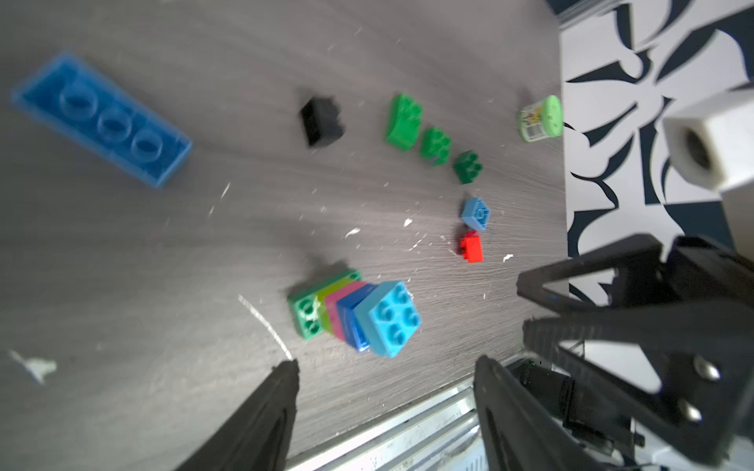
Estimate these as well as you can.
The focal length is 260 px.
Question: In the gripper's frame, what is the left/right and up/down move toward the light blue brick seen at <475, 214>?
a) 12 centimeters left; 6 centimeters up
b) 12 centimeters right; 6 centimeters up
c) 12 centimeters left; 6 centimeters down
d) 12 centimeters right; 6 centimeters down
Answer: d)

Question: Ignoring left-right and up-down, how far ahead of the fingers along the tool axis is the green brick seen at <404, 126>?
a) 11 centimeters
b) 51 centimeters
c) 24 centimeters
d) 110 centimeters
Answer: c)

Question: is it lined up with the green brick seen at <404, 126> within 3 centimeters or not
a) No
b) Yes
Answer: a)

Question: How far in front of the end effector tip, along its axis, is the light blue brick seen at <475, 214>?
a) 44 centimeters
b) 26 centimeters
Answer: b)

